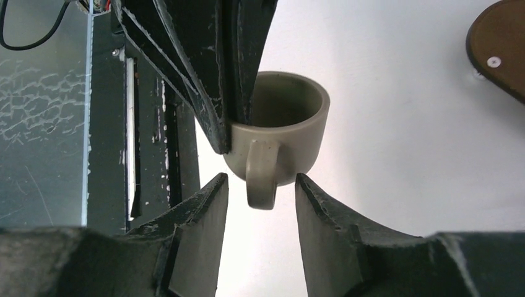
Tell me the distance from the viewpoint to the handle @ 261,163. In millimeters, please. Depth: 125 millimeters.
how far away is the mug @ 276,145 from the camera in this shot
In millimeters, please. The depth is 127 millimeters.
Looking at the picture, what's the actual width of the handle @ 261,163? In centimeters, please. About 1.4 centimeters.
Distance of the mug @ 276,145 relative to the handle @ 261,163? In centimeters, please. About 1.2 centimeters apart.
